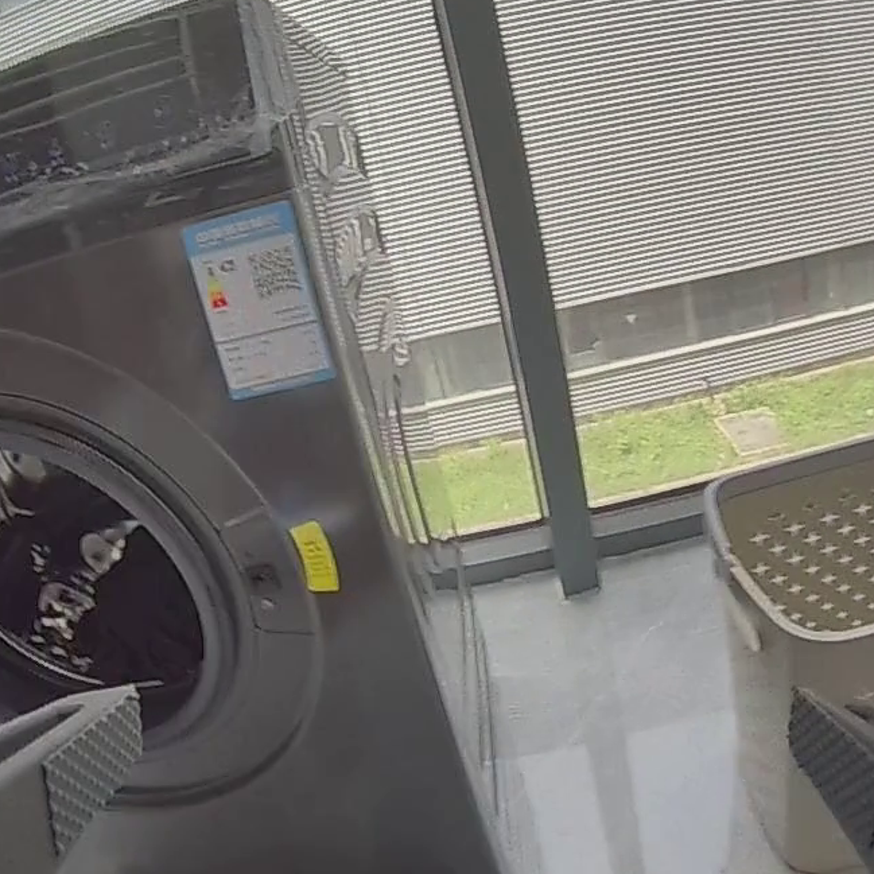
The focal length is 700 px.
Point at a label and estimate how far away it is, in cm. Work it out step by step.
Location: (251, 278)
Endpoints: (235, 214), (280, 389)
Apparent size = sqrt((280 - 235)^2 + (389 - 214)^2) = 181 px
Real size: about 10.6 cm
Depth = focal length * real size / apparent size = 700 * 10.6 / 181 = 41.0 cm
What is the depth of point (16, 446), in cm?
43.1
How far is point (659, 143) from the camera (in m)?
0.983
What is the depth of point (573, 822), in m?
0.675
